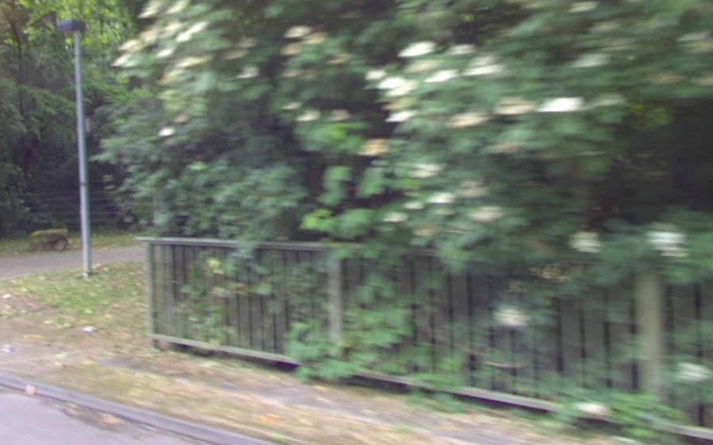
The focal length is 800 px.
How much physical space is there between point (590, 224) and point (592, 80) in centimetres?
77

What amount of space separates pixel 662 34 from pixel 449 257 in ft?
6.00

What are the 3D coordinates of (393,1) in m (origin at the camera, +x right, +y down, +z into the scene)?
(0.23, -1.39, 5.17)

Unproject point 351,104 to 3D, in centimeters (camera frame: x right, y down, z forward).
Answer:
(-4, -72, 507)

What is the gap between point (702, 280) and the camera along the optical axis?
15.3ft

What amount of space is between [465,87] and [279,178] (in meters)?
1.65

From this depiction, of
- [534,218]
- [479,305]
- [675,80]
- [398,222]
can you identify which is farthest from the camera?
[479,305]

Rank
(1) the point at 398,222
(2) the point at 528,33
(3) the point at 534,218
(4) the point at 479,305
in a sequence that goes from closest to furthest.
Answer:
(3) the point at 534,218 < (2) the point at 528,33 < (1) the point at 398,222 < (4) the point at 479,305

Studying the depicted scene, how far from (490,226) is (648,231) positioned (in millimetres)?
779

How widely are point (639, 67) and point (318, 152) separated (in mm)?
2651

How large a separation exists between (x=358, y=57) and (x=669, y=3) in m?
1.68

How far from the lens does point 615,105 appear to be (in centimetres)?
416

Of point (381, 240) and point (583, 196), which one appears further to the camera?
point (381, 240)

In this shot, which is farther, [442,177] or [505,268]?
[442,177]

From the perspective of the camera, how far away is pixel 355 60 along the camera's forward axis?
4.95 metres

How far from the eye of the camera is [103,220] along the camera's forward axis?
27.2m

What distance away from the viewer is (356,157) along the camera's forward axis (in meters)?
5.59

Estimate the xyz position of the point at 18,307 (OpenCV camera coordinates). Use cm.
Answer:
(-432, 107, 977)

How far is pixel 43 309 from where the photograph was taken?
941cm

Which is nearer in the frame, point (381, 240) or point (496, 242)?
point (496, 242)

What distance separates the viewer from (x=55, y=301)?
967 cm

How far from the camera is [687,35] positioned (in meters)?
4.07

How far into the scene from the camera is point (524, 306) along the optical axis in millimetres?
5241
